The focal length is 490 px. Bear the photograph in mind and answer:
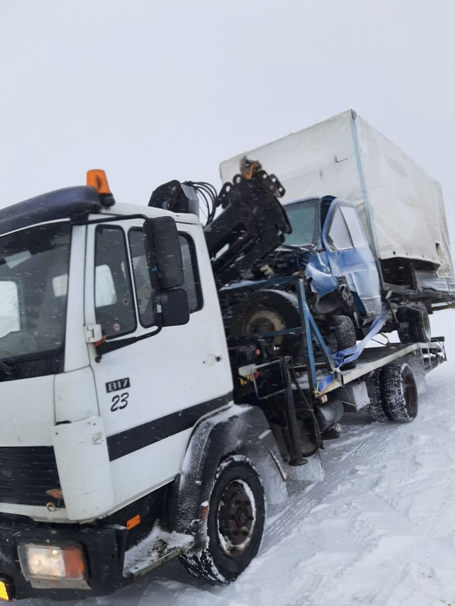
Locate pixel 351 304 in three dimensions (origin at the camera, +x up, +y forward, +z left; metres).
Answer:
(-0.01, 5.42, -1.38)

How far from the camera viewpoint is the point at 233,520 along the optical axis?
3.35 m

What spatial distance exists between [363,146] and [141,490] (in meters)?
5.26

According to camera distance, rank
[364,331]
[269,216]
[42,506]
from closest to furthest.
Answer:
[42,506] → [269,216] → [364,331]

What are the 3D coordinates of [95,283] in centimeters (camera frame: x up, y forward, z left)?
(11, 271, 74)

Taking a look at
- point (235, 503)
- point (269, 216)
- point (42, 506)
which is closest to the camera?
point (42, 506)

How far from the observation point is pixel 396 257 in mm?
6485

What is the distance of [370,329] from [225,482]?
3.44 m

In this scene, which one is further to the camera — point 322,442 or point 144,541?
point 322,442

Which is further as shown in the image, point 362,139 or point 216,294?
point 362,139

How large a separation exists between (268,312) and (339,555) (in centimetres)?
213

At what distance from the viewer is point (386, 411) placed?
21.2 feet

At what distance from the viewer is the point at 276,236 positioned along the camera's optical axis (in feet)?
13.5

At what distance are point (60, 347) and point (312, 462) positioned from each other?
9.12 ft

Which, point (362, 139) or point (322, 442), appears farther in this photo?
point (362, 139)

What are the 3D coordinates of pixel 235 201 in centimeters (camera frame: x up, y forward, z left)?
(85, 404, -7)

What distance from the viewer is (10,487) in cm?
271

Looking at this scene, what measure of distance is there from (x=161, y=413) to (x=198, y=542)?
2.69ft

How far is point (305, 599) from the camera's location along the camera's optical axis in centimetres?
300

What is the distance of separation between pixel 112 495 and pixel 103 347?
775mm

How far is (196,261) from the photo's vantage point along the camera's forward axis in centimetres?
357

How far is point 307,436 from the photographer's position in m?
4.46

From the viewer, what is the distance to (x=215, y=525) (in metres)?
3.16
